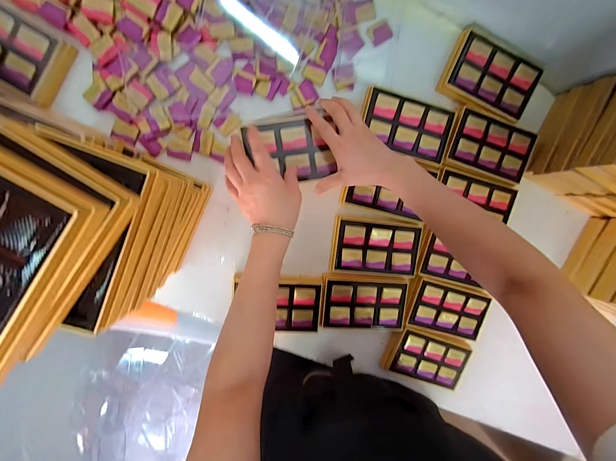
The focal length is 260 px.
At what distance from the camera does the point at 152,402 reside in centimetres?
83.1

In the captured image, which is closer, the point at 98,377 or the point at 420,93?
the point at 420,93

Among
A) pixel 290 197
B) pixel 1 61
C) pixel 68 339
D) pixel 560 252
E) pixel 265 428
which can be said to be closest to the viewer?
pixel 290 197

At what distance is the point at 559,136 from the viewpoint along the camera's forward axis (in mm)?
494

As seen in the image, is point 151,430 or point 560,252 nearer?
point 560,252

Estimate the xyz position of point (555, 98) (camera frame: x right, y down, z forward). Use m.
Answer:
(0.497, -0.266, 0.533)

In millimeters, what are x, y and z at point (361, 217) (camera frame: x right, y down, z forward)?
(98, -24, 487)

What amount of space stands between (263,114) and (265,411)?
578 mm

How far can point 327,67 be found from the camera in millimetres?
470

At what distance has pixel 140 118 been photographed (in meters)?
0.442

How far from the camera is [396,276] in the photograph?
51.4 centimetres

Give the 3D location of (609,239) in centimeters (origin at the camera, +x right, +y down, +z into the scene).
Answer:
(60.6, 1.7, 53.2)

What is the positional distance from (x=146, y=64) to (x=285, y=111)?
232 millimetres

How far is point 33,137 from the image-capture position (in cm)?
20.9

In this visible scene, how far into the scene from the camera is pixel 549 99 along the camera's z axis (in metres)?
0.541

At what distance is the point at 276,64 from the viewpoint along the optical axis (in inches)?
17.65

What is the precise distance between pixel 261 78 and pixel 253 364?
1.454 feet

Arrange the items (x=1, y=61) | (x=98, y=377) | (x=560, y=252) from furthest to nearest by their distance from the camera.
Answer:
(x=98, y=377) > (x=560, y=252) > (x=1, y=61)

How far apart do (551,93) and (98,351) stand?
1365 mm

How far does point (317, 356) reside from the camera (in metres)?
0.556

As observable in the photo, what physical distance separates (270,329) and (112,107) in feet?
1.453

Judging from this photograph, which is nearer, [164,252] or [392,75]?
[164,252]

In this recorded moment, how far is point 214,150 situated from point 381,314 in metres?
0.447
